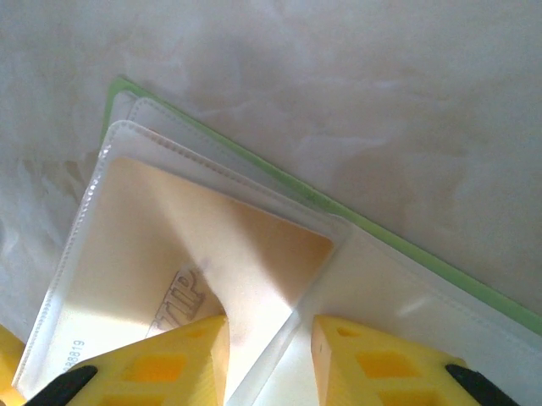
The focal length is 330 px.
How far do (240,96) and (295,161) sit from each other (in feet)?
0.078

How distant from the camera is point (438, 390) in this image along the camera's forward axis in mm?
57

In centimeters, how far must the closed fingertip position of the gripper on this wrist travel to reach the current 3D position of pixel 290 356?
1.3

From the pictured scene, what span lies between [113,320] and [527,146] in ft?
0.381

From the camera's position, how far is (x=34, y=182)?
0.157 m

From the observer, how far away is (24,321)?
0.199 metres

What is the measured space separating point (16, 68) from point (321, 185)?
0.148m

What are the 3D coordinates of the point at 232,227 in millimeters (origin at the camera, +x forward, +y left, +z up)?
(90, 10, -6)

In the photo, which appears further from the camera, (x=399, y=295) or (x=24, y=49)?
(x=24, y=49)

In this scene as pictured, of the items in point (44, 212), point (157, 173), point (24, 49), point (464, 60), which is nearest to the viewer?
point (464, 60)

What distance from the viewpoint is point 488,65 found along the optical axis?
2.46 inches

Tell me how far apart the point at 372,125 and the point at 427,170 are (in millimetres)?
16

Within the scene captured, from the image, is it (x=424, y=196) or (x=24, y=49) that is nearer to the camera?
(x=424, y=196)

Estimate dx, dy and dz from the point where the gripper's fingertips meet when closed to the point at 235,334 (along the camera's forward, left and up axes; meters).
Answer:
(0.007, 0.012, -0.004)

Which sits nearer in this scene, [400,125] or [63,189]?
[400,125]

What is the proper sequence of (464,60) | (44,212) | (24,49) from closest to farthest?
(464,60)
(24,49)
(44,212)

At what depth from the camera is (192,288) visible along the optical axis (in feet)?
0.314

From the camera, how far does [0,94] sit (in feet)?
0.509

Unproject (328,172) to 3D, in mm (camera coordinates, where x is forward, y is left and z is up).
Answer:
(83, -14, 9)

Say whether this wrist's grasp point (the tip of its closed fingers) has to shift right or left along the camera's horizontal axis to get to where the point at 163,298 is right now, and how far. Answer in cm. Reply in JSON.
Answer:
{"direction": "left", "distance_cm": 3.2}

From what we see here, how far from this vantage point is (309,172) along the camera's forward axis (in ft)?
0.281

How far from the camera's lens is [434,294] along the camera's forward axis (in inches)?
3.01

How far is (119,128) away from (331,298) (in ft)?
0.248

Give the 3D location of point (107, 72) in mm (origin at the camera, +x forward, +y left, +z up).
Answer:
(116, 57, 47)

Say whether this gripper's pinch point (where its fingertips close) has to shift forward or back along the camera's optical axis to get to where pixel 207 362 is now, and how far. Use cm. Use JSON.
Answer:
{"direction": "back", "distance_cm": 2.8}

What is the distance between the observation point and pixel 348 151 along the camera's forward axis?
0.260ft

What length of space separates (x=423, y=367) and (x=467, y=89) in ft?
0.180
